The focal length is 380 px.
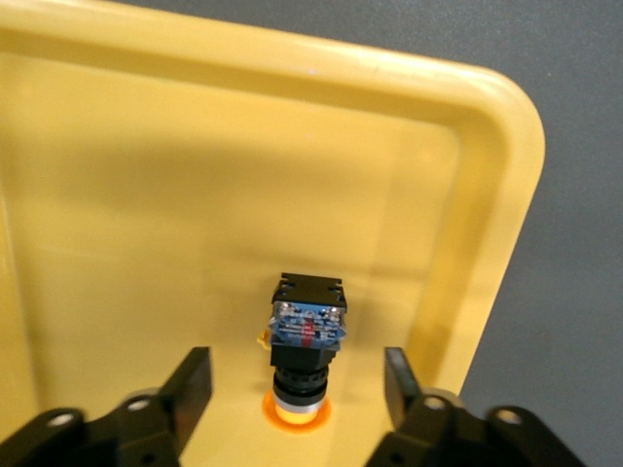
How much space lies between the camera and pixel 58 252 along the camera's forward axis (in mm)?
194

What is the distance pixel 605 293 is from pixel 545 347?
0.145ft

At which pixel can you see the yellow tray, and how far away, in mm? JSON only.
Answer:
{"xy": [506, 194], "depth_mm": 161}

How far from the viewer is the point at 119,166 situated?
179 millimetres

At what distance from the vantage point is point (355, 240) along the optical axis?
0.193 m

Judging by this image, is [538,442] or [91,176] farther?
[91,176]

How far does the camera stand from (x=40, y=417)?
0.337 feet

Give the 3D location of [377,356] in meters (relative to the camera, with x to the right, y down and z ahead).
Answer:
(0.037, 0.071, 0.218)

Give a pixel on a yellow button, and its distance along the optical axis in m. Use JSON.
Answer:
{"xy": [307, 340], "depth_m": 0.178}

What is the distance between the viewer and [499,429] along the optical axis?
0.097 m

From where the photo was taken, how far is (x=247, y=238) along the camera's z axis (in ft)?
0.631

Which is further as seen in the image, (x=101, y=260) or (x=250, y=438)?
(x=250, y=438)

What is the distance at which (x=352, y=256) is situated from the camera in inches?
7.70

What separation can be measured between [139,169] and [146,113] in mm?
27

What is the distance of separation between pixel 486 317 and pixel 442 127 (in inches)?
3.64

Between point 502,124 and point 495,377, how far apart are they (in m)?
0.154

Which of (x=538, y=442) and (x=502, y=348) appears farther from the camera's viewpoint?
(x=502, y=348)

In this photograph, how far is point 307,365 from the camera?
18.4 centimetres

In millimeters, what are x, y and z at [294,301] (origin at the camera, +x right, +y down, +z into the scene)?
(-9, 31, 176)
